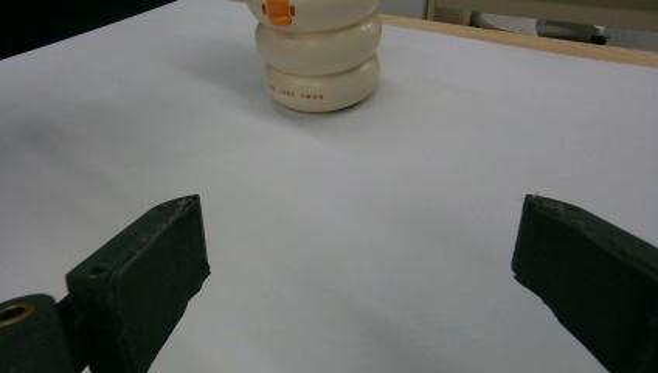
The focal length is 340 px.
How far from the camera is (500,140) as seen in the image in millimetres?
241

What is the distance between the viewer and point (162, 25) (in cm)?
48.4

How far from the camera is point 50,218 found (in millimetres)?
216

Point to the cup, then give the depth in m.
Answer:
(323,62), 0.249 m

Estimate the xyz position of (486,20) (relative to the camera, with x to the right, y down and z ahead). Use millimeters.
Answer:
(808, -843, 1710)

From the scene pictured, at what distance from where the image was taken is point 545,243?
8.1 centimetres

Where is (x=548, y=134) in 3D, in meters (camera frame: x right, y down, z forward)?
(0.160, -0.038, 0.243)

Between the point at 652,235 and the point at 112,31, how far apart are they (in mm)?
620

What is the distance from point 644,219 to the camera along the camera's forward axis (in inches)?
7.20

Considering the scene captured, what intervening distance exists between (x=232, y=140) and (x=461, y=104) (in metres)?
0.19

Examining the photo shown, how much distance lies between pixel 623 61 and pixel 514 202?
28.2 centimetres

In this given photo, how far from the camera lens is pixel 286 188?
0.22m

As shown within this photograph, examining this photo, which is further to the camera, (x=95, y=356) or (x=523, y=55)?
(x=523, y=55)

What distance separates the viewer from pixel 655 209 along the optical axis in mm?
188

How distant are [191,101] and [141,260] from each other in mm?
283

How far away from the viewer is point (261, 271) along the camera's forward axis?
0.580ft

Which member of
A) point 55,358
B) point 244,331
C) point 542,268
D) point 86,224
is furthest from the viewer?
point 86,224

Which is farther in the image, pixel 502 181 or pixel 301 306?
pixel 502 181
